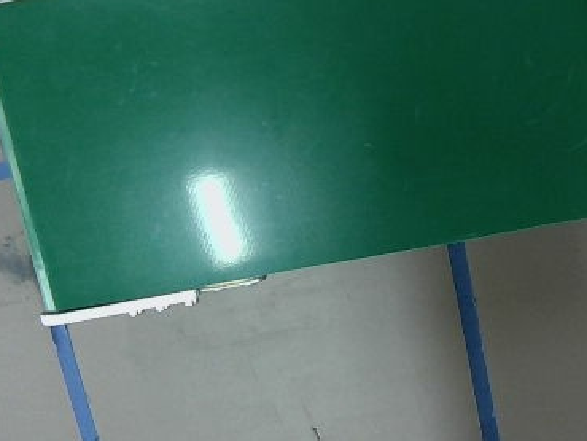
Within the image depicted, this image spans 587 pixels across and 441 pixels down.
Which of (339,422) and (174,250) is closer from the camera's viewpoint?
(174,250)

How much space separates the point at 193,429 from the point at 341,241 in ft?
0.58

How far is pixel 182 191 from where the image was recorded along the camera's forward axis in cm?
35.8

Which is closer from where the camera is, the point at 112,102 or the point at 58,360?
the point at 112,102

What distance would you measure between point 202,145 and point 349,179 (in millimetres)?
71

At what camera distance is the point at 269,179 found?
35.2cm

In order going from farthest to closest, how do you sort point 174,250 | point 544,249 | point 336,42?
point 544,249, point 174,250, point 336,42

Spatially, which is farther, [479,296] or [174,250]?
[479,296]

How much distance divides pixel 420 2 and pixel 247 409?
258mm

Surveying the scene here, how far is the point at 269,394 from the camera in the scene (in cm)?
44.5

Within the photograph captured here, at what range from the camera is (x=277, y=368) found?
0.44 meters

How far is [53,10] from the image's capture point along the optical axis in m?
0.35

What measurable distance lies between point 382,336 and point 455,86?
0.16 metres

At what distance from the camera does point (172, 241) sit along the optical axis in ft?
1.19

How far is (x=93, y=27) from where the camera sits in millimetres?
348

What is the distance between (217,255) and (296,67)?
0.10m

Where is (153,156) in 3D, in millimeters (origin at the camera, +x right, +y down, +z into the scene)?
(-67, -30, 357)

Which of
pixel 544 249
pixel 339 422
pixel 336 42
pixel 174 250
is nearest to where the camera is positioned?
pixel 336 42

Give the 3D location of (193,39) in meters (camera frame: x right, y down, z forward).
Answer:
(-0.046, -0.084, 0.345)

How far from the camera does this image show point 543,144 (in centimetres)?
33.5

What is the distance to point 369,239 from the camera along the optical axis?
350 mm

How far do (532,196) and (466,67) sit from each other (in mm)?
68

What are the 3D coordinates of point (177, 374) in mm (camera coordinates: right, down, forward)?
(-69, 93, 450)
